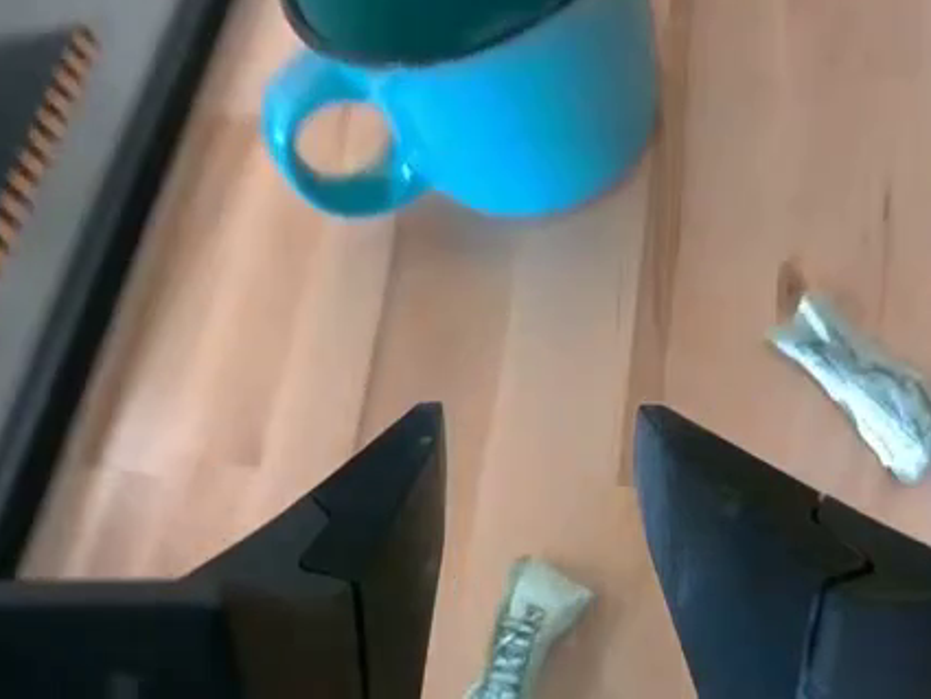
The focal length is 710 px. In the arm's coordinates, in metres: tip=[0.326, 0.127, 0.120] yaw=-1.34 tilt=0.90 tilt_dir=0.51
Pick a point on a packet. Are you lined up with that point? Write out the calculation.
Packet: pixel (905, 426)
Going straight down, the gripper lands at: (647, 559)
Gap right in the picture ≈ 0.074 m
Gap up in the picture ≈ 0.029 m
Picture right, in the arm's axes = (cos(yaw), sin(yaw)) = (cos(-1.34), sin(-1.34)) = (0.229, -0.973)
Picture up, in the arm's axes = (-sin(yaw), cos(yaw)) = (0.973, 0.229)
Move = gap right · picture right + gap up · picture up = 0.074 · (0.229, -0.973) + 0.029 · (0.973, 0.229) = (0.045, -0.065) m
Goal = tip + move = (0.326, 0.127) + (0.045, -0.065) = (0.371, 0.062) m
Distance to move = √(0.045² + (-0.065)²) = 0.079 m
Lined up (within 0.02 m)? 0.079 ≥ 0.02, so no
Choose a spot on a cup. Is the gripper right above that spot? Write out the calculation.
Cup: pixel (467, 12)
Going straight down, the gripper lands at: (647, 559)
Gap right in the picture ≈ -0.036 m
Gap up in the picture ≈ 0.186 m
Picture right, in the arm's axes = (cos(yaw), sin(yaw)) = (cos(-1.34), sin(-1.34)) = (0.229, -0.973)
Picture up, in the arm's axes = (-sin(yaw), cos(yaw)) = (0.973, 0.229)
Move = gap right · picture right + gap up · picture up = -0.036 · (0.229, -0.973) + 0.186 · (0.973, 0.229) = (0.173, 0.078) m
Goal = tip + move = (0.326, 0.127) + (0.173, 0.078) = (0.499, 0.205) m
Distance to move = √(0.173² + 0.078²) = 0.190 m
Lined up (within 0.02 m)? 0.190 ≥ 0.02, so no
